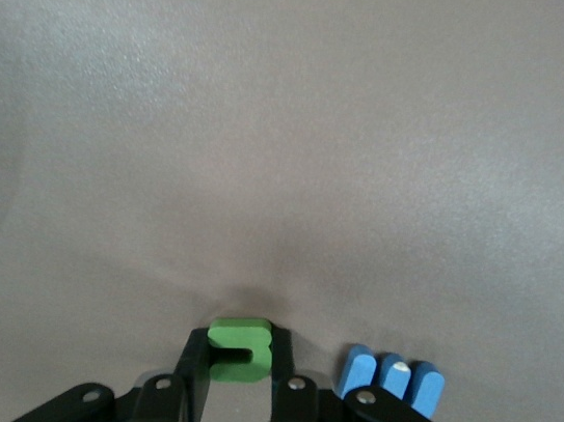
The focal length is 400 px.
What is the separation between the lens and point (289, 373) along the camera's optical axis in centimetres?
12.6

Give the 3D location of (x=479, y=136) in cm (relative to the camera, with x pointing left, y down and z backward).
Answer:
(-7.1, -2.7, -14.9)

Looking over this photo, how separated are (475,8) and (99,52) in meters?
0.132

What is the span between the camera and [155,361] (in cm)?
15.6

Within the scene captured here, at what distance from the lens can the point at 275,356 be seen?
138 millimetres

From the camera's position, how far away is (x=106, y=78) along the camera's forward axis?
0.141m

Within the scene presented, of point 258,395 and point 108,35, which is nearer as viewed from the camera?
point 108,35

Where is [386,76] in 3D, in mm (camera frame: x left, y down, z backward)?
(-37, -48, -145)

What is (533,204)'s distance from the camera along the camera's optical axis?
15.3cm

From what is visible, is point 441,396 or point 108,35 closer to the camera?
point 108,35

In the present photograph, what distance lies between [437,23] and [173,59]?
9.3 centimetres

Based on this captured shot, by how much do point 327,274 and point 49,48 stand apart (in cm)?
13.0

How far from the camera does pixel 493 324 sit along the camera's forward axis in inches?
6.25

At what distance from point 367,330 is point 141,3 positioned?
0.478ft

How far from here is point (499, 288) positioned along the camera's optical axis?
0.157 meters

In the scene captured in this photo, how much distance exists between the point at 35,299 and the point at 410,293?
0.145 meters

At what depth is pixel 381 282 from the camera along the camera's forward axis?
155mm

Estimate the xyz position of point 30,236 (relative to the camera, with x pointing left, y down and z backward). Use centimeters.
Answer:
(9.5, 1.0, -14.8)

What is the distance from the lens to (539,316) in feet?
0.522

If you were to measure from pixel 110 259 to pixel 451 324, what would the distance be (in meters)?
0.134
